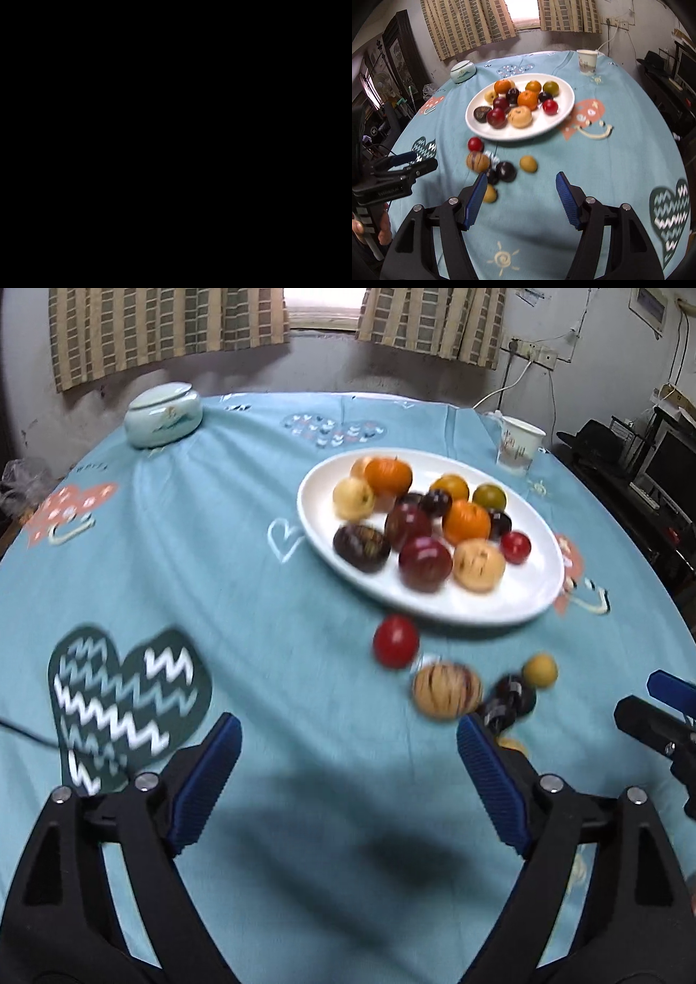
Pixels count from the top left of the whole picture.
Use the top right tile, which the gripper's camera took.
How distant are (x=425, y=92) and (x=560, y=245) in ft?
4.744

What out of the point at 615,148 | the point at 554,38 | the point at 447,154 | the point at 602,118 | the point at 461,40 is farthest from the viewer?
the point at 461,40

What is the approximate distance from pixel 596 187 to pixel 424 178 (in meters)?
0.339

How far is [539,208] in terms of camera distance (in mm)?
164

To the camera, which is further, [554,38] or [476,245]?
[554,38]

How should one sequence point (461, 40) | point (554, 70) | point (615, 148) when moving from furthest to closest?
point (461, 40) → point (554, 70) → point (615, 148)

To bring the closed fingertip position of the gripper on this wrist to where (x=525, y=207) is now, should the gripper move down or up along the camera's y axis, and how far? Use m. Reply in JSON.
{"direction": "down", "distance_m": 0.057}

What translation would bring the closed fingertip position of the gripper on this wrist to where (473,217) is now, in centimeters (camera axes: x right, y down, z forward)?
(-3.4, 1.5, -5.6)

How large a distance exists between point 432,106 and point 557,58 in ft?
1.934

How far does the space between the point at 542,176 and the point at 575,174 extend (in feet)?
0.165

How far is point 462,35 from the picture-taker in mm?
856

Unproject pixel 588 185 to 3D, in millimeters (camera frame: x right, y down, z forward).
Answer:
(95, 65, 167)

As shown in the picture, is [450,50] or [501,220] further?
[450,50]

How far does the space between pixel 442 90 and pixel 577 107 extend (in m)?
0.635

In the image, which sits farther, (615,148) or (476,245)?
(615,148)

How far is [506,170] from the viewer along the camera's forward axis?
19.6 cm

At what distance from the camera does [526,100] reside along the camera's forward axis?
0.882 feet

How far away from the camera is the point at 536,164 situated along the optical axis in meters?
0.198

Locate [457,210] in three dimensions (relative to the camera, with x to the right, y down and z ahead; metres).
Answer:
(-0.041, 0.044, 0.068)

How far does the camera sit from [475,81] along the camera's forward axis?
0.508 metres

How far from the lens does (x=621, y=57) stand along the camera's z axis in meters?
0.741

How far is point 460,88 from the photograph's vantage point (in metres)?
0.502

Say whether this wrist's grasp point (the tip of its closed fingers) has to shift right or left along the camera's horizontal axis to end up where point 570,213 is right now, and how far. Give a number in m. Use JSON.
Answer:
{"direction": "right", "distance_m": 0.032}

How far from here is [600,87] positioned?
30.4cm

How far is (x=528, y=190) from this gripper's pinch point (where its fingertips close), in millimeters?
68

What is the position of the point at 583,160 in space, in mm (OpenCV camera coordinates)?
(97, 32, 194)
